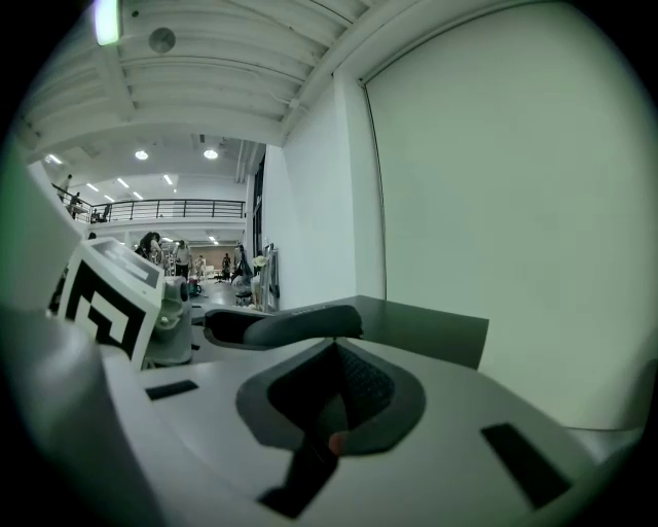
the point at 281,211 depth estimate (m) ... 1.82
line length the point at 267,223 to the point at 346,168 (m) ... 2.06
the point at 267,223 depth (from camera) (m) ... 2.47
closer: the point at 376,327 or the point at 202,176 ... point at 376,327
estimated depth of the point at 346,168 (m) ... 0.76
